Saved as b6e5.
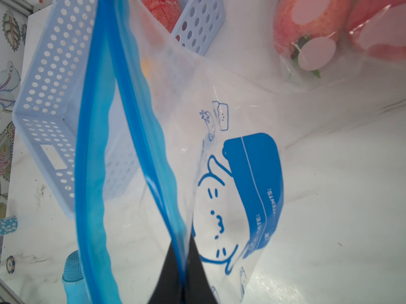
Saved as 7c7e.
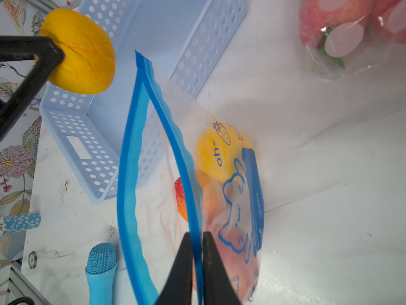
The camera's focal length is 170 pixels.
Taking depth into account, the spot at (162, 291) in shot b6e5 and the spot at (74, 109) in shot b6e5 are 15.7 in apart.
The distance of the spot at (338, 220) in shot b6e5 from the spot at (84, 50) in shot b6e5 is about 18.1 in.
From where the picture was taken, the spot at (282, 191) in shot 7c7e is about 8.2 in away.
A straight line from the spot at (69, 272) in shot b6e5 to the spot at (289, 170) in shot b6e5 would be 14.1 in long.
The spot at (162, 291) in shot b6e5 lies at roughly 2.3 in from the camera.
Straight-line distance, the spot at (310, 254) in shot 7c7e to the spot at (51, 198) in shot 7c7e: 22.1 in.
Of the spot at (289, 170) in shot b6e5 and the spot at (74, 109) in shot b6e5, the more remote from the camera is the spot at (74, 109) in shot b6e5.
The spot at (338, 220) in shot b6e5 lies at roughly 7.5 in from the camera.
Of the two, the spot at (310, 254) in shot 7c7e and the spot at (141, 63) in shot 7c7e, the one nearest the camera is the spot at (141, 63) in shot 7c7e.
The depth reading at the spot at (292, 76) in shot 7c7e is 8.2 in.
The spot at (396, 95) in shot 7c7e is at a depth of 6.7 in.
